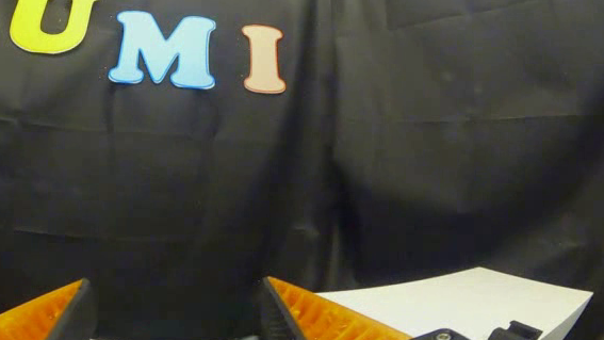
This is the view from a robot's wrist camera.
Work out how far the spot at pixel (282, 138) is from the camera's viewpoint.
4.3 feet

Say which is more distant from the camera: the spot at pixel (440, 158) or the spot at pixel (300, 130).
the spot at pixel (300, 130)

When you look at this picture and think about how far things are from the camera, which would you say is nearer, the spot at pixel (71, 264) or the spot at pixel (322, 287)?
the spot at pixel (71, 264)

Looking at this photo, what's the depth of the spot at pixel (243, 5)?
4.0 feet

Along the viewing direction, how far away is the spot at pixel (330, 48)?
4.5 feet

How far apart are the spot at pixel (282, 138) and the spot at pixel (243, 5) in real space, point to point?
2.0 feet

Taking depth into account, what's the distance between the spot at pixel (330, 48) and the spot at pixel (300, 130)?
1.4 feet

